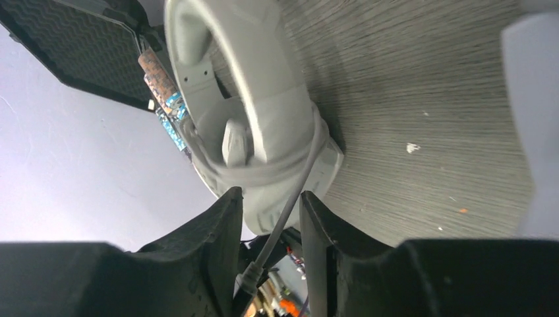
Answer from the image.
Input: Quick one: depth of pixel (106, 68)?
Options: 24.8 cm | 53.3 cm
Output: 53.3 cm
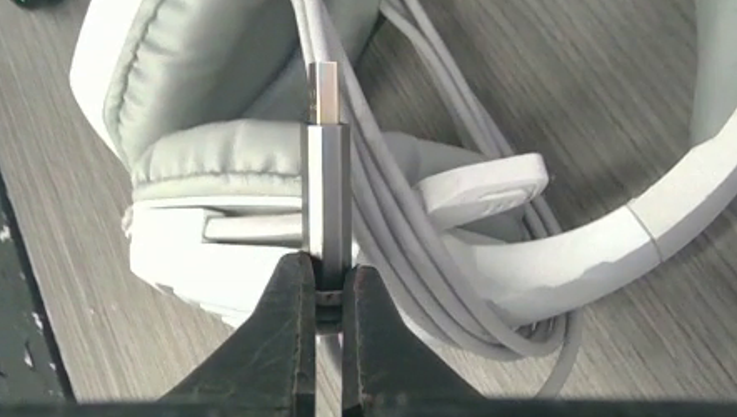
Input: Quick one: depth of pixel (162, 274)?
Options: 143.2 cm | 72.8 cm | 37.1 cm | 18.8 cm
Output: 18.8 cm
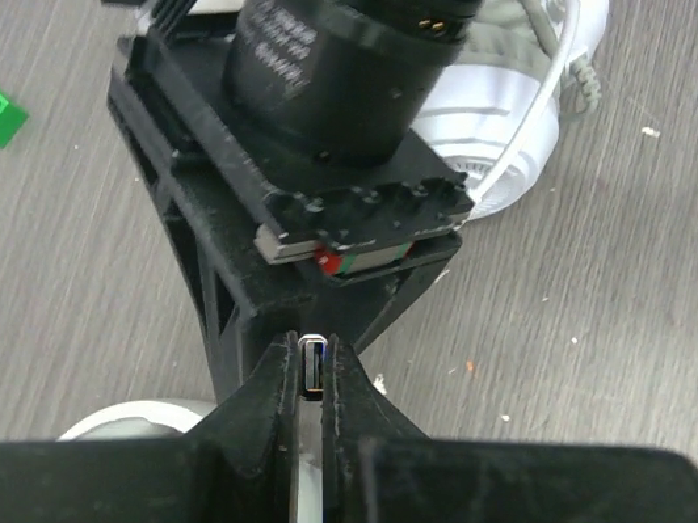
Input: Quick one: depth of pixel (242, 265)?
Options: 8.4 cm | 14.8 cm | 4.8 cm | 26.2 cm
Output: 14.8 cm
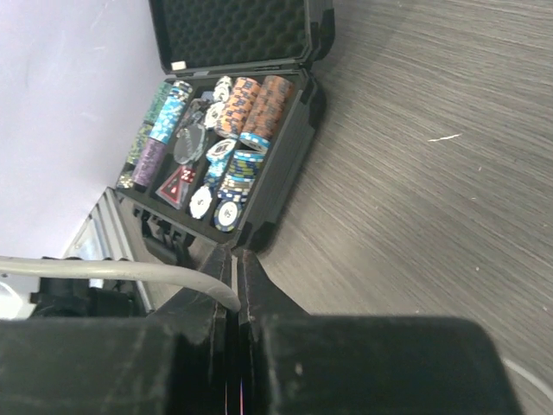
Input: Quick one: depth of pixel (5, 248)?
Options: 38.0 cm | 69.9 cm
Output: 69.9 cm
